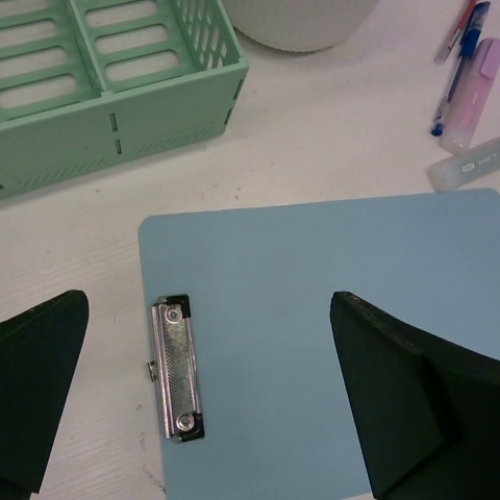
Which horizontal direction in the frame should the gripper slide to line up with the blue clipboard at <427, 257>?
1. right 2. left
1
Select right or left: where is the blue clipboard at <427, 257> relative to the white cup at <286, 25> in the photo?
1. left 2. right
2
Using the blue clipboard at <427, 257> as the origin, is the white cup at <286, 25> up or down along the image's vertical axis?
1. down 2. up
2
Would the gripper fingertips overshoot the blue clipboard at <427, 257> given a forward move of 2.9 inches?
1. Yes 2. No
2
